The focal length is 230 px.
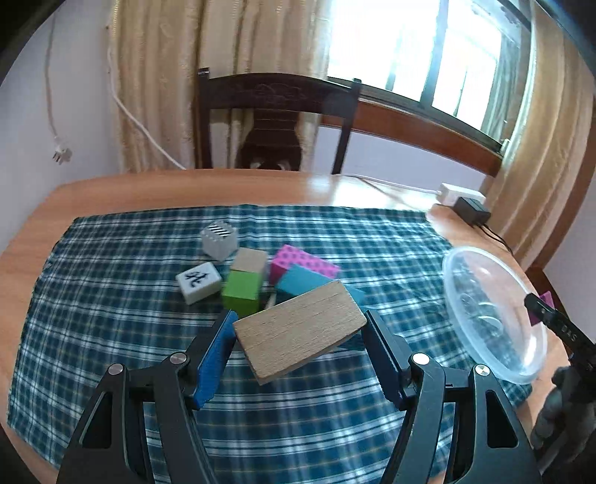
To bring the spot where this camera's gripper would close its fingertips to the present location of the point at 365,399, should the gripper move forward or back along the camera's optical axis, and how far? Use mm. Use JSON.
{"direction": "forward", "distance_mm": 24}

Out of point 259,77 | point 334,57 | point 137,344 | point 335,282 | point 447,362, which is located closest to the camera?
point 335,282

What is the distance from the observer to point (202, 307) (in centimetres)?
20.2

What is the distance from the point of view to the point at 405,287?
0.254 metres

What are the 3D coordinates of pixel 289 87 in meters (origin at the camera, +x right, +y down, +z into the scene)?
(-0.023, -0.393, 0.443)

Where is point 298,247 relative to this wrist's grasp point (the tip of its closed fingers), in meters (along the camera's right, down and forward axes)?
(0.000, -0.041, 0.151)

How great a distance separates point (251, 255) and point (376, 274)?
0.147 metres

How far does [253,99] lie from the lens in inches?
18.05

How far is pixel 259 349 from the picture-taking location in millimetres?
91

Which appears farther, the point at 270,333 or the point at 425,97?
the point at 425,97

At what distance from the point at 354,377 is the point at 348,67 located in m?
0.920

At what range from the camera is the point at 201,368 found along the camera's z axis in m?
0.068

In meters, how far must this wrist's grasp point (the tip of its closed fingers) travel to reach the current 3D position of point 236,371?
0.085

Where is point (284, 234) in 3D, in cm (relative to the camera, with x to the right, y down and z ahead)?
(-1.9, -2.3, 29.5)

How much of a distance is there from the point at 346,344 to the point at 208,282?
138 millimetres

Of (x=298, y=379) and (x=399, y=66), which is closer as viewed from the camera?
(x=298, y=379)

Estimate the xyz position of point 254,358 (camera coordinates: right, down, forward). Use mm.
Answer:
(-19, 45, 88)

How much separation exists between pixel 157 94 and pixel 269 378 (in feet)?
2.640

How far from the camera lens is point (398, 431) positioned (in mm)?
132

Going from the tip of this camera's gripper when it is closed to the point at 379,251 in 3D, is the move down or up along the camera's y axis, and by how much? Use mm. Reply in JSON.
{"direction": "up", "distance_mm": 36}

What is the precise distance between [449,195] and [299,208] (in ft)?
1.180

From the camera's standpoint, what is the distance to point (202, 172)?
1.343ft

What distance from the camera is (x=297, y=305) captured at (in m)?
0.107

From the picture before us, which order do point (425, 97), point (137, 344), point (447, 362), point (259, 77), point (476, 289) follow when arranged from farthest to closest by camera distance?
point (425, 97) → point (259, 77) → point (476, 289) → point (447, 362) → point (137, 344)

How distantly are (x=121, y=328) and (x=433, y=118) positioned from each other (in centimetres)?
110.1

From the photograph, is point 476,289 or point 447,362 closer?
point 447,362

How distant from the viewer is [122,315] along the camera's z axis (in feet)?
0.573
